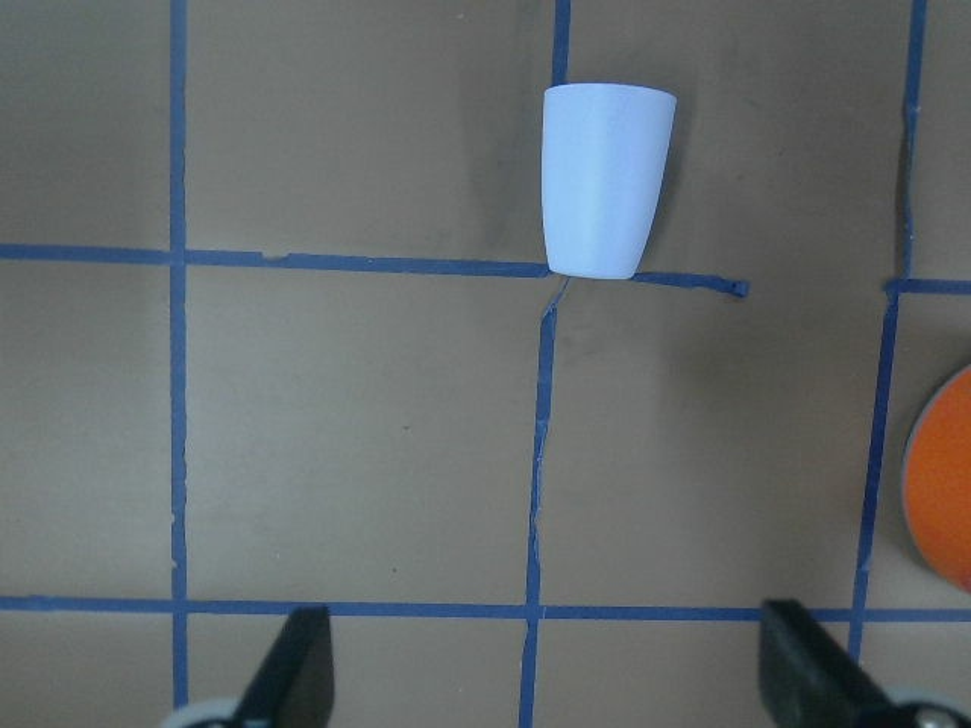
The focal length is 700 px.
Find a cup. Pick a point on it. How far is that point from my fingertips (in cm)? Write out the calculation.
Where the fingertips would meet: pixel (541, 619), depth ≈ 16.0 cm
Cup: pixel (604, 129), depth ≈ 38.9 cm
Ahead = object depth - fingertip depth = 38.9 - 16.0 = 22.9 cm
Right of the fingertips ≈ 5.2 cm
Down from the fingertips ≈ -18.9 cm
Straight-line distance = √(ahead² + right² + down²) = √(22.9² + 5.2² + (-18.9)²) = 30.1 cm
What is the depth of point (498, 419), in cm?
47.7
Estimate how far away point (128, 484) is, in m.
0.47
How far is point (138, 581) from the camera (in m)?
0.48
